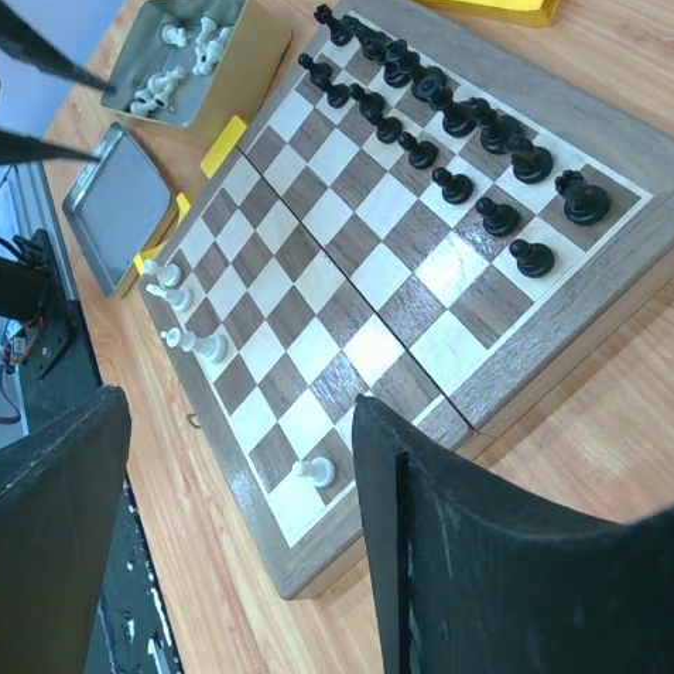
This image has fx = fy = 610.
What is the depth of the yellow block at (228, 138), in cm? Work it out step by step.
Actual size ~ 4.9 cm
Edge pixels: (205, 171), (242, 119)
Size in the image = sqrt((242 - 205)**2 + (171 - 119)**2) = 64 px
Distance from the camera = focal length * actual size / size in the image = 610 * 4.9 / 64 = 46.7 cm
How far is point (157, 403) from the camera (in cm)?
49.5
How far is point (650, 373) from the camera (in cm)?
25.5
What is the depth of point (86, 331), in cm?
61.0
